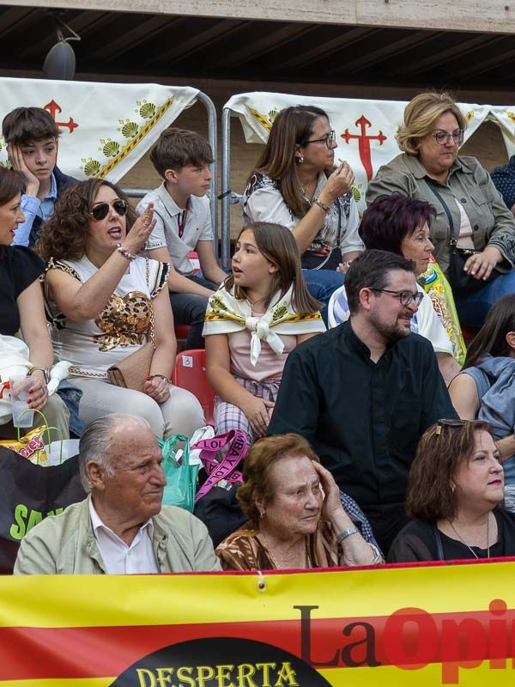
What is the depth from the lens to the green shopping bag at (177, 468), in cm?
1106.2
